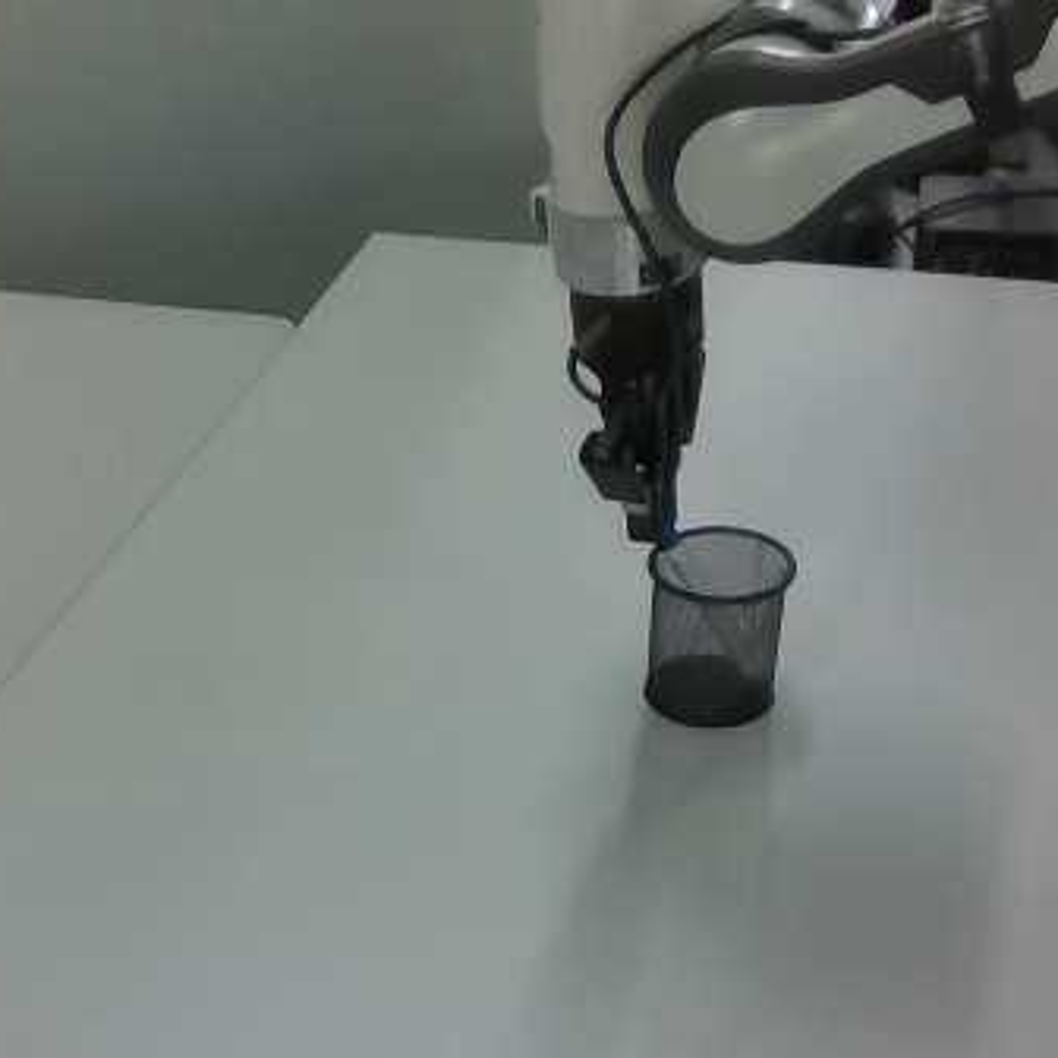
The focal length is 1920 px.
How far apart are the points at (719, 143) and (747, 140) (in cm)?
1.3
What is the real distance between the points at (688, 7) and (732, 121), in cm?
11.2
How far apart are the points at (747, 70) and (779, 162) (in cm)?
4.5
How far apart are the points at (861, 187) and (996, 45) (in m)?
0.083
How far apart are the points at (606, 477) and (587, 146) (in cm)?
19.9
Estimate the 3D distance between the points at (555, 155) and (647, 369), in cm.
13.3
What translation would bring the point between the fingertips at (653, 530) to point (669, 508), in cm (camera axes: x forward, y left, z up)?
-0.6, -0.9, 1.3
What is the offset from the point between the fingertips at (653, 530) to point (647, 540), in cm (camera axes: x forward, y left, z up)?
-1.9, 0.8, -0.8
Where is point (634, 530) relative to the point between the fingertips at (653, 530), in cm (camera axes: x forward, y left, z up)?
-1.9, 1.6, -0.2
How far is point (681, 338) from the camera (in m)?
1.088
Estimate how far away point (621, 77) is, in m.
0.982
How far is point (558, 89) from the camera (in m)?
1.003
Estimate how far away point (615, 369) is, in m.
1.099
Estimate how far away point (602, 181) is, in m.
1.024
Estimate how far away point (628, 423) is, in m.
1.113
